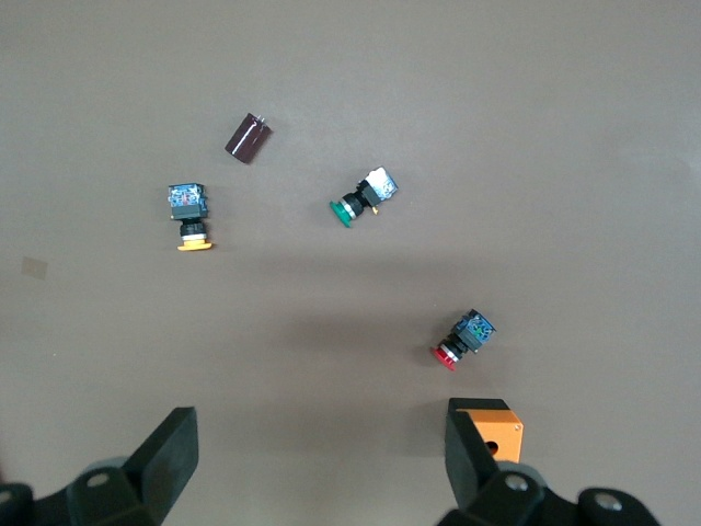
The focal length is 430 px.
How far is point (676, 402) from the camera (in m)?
0.59
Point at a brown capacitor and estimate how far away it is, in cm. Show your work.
Pixel: (252, 134)
Endpoints: (235, 157), (262, 118)
Apparent size = sqrt((262 - 235)^2 + (157 - 118)^2) = 47 px
True size ≈ 5.4 cm
Depth = focal length * true size / apparent size = 430 * 5.4 / 47 = 49.4 cm
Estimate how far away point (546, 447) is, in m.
0.59
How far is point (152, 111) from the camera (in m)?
0.50
